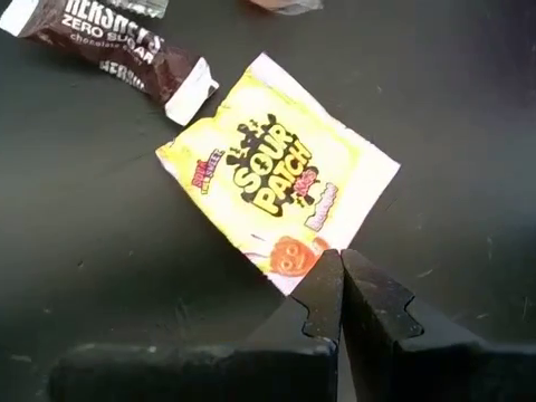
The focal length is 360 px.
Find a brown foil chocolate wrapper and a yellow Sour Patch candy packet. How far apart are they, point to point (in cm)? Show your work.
Brown foil chocolate wrapper: at (78, 26), depth ≈ 12.9 cm
Yellow Sour Patch candy packet: at (279, 172), depth ≈ 14.8 cm
Difference in the image plane ≈ 8.8 cm
Depth difference = 14.8 - 12.9 = 1.9 cm
Total distance = √(difference in the image plane² + depth difference²) = √(8.8² + 1.9²) = 9.0 cm
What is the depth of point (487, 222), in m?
0.20
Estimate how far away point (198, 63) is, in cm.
14.4
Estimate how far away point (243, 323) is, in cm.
16.1
